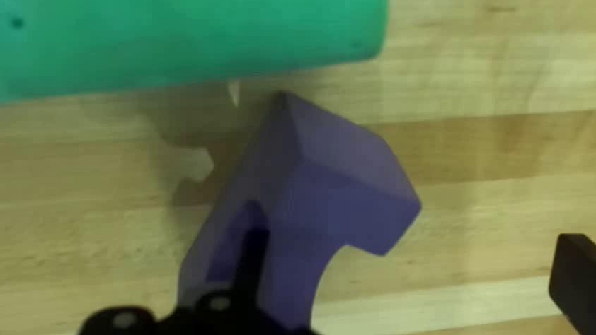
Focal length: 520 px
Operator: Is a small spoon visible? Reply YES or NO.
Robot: NO
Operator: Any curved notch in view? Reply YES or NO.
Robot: YES
